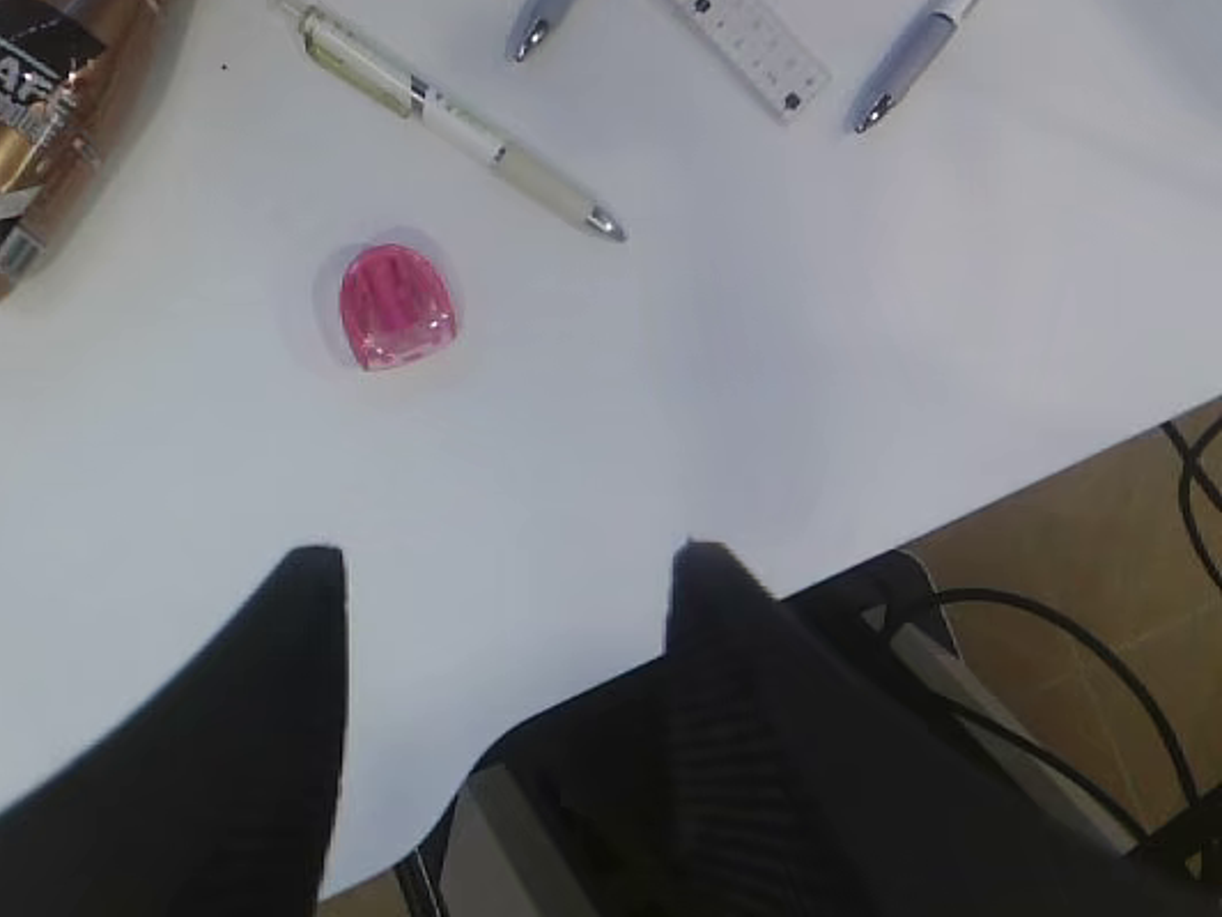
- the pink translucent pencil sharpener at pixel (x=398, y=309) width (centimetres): 3.7
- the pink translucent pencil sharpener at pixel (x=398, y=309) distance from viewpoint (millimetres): 384
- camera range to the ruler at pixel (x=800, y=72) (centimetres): 42.9
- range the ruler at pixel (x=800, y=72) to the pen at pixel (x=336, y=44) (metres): 0.174
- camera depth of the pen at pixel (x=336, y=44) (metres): 0.398
